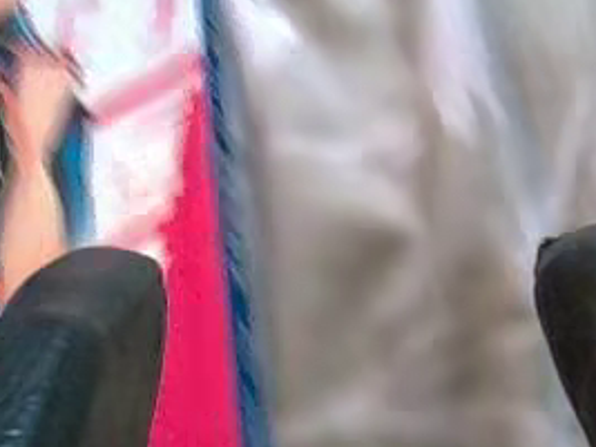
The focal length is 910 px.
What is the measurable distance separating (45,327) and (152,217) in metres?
0.096

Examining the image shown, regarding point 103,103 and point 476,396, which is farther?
point 103,103

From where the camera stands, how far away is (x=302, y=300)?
161 mm

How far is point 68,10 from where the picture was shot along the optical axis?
0.646 feet

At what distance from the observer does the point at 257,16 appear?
0.635ft

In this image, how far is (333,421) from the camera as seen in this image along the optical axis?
0.152 m

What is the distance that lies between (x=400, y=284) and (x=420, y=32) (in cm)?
5.7

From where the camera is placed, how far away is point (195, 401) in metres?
0.154

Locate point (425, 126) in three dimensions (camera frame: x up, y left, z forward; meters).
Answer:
(0.019, -0.025, 0.175)

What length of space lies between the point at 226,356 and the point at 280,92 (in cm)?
5.7

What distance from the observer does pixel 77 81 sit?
0.188 metres

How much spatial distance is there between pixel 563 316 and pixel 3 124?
12.7cm

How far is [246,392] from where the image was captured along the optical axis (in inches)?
6.09

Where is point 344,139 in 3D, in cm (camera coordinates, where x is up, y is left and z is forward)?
(1.6, -0.9, 17.6)

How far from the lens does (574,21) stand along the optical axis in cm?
18.0

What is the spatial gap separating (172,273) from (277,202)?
24 millimetres

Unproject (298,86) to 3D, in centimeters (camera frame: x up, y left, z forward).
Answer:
(2.8, 0.0, 18.3)

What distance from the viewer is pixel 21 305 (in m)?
0.081
